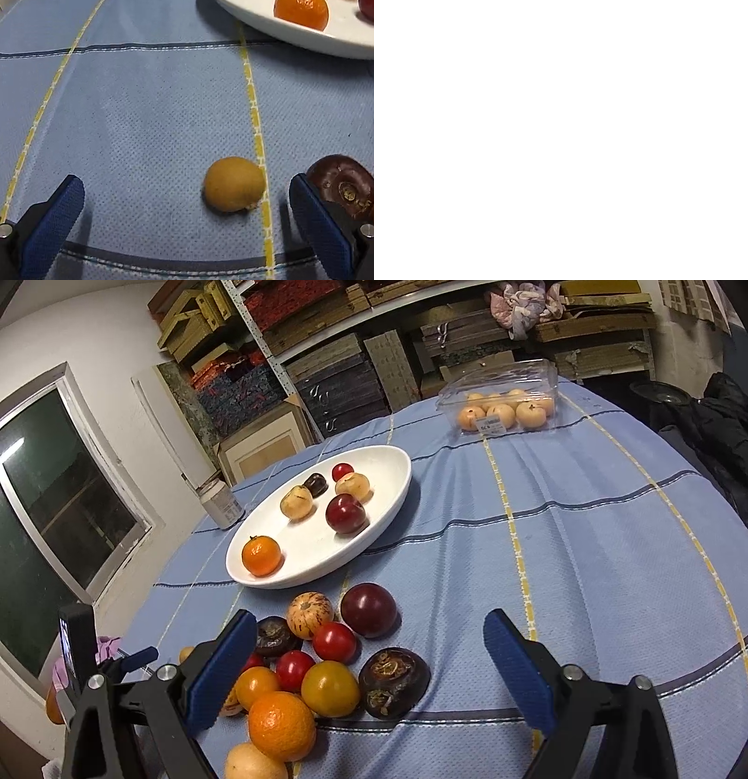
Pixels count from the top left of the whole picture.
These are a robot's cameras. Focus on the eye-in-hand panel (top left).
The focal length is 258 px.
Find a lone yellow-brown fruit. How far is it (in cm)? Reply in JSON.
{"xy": [234, 183], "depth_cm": 10.9}
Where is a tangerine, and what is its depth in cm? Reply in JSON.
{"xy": [301, 7], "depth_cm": 17.0}
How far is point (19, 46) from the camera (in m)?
0.241
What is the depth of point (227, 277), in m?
0.100
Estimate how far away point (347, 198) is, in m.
0.100
